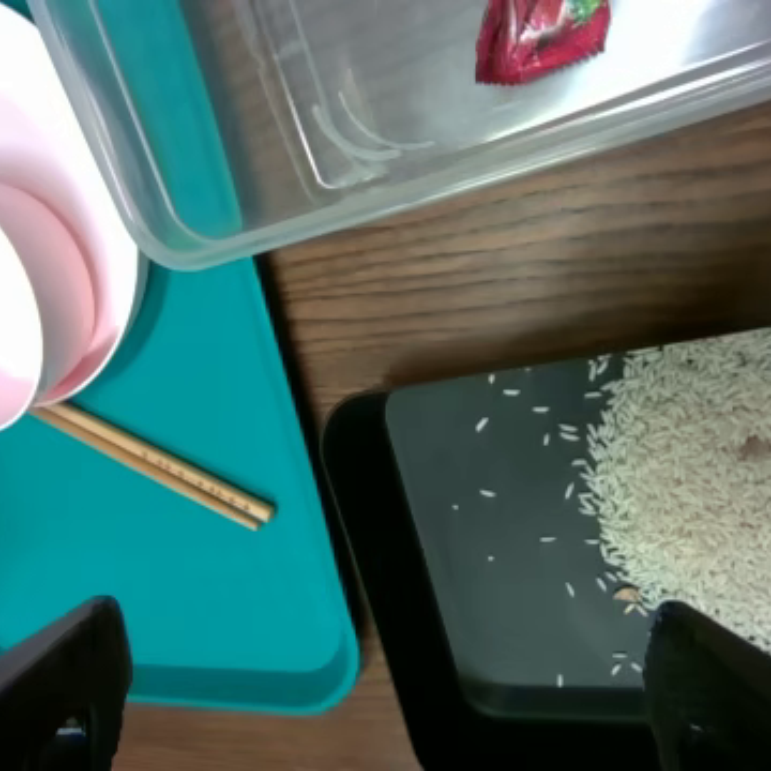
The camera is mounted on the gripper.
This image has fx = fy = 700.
Which answer, left or right, is the mistaken side of the gripper where the red wrapper sits in the camera view?
(A) left
(B) right
(A) left
With a left-right mirroring error, which side of the gripper would the red wrapper show up on in the camera image, left or right?
(A) right
(B) left
(B) left
